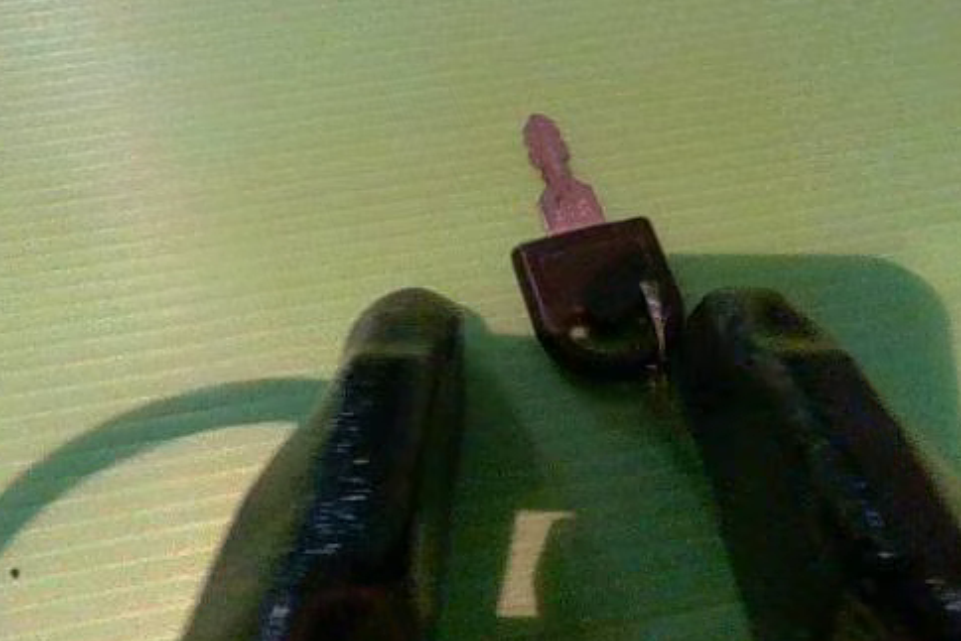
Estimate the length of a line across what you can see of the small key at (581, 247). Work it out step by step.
True size ≈ 2.1 cm
Edge pixels: (516, 275), (648, 220)
Size in pixels = √((648 - 516)² + (275 - 220)²) = 143 px
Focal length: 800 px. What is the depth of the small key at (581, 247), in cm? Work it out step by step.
Depth = focal length × true size / size in pixels = 800 × 2.1 / 143 = 11.7 cm
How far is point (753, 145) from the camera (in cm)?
12.5
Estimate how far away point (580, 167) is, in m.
0.123
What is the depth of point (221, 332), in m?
0.111
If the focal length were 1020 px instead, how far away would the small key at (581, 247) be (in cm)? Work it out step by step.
Depth = focal length × true size / size in pixels = 1020 × 2.1 / 143 = 15.0 cm
